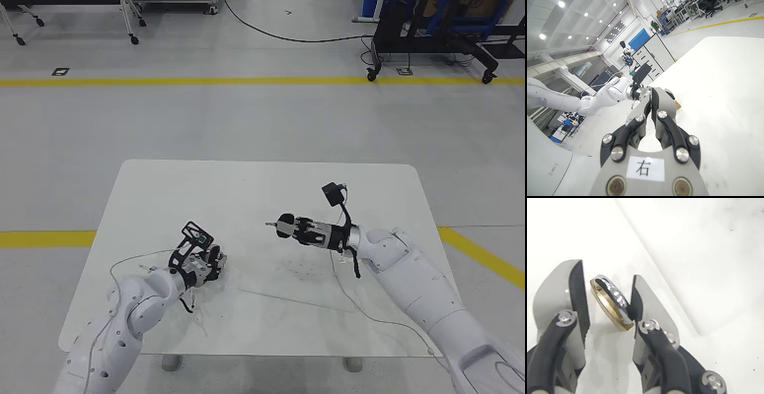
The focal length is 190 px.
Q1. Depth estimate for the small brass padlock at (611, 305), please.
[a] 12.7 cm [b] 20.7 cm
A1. a

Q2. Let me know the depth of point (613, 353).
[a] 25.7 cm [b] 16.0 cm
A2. b

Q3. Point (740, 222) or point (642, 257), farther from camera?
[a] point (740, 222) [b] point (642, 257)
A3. a

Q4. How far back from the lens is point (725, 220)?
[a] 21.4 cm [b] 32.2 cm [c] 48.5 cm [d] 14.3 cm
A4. a

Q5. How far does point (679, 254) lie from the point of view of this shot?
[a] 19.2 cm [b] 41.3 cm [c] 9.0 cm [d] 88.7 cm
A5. a

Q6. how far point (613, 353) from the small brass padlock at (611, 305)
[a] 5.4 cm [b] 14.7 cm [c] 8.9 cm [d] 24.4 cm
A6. a

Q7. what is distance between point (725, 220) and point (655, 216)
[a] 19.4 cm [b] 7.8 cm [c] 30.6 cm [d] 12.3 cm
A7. b

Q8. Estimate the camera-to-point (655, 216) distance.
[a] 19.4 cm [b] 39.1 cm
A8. a

